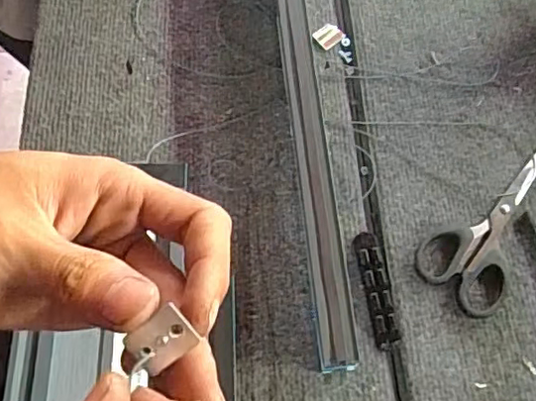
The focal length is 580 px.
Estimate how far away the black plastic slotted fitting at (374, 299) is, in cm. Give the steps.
Edge pixels: (363, 231), (390, 349)
True size ≈ 8.4 cm
Size in pixels = √((390 − 363)² + (349 − 231)²) = 121 px
Distance from the camera = focal length × true size / size in pixels = 580 × 8.4 / 121 = 40.3 cm
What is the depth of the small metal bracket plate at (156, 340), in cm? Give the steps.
Edge pixels: (124, 371), (186, 319)
True size ≈ 2.6 cm
Size in pixels = √((186 − 124)² + (371 − 319)²) = 81 px
Distance from the camera = focal length × true size / size in pixels = 580 × 2.6 / 81 = 18.6 cm
